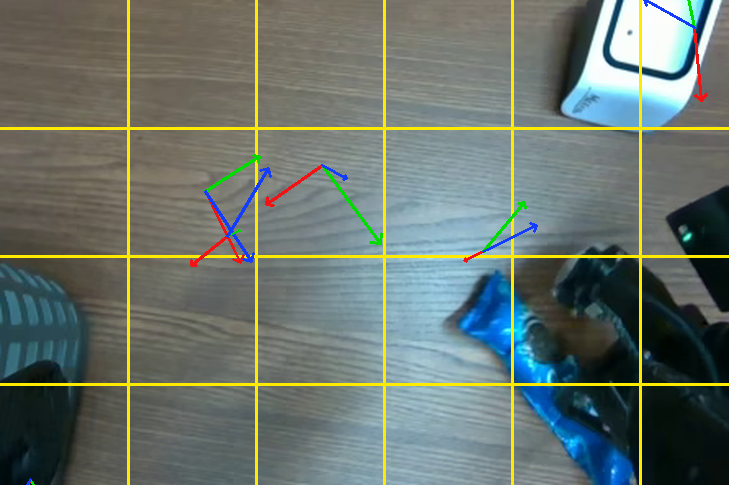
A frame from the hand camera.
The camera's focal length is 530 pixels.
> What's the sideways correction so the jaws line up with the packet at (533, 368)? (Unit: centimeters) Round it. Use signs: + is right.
15
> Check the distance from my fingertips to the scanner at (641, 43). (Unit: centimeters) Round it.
44
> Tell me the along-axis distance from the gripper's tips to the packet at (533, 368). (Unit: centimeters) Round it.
25
